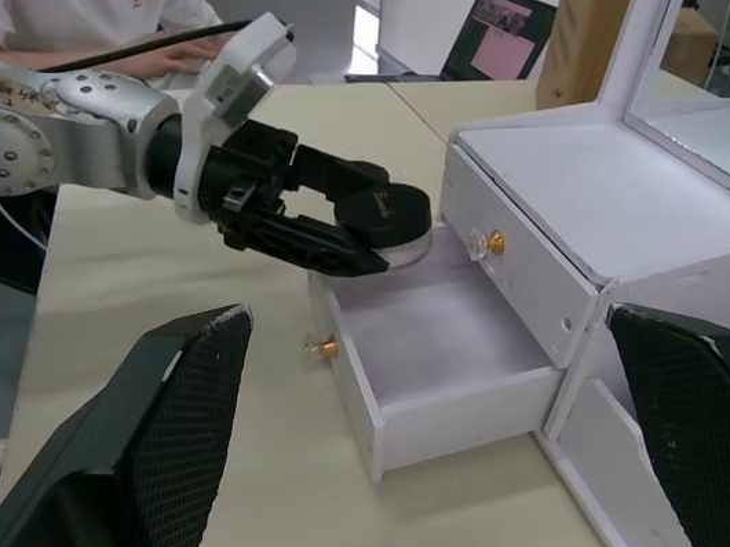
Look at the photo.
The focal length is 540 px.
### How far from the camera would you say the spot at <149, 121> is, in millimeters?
288 mm

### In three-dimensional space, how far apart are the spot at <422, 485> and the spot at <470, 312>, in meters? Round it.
0.12 m

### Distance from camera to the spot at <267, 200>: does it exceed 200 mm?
yes

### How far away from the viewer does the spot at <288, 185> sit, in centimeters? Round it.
33 cm

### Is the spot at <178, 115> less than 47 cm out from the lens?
yes

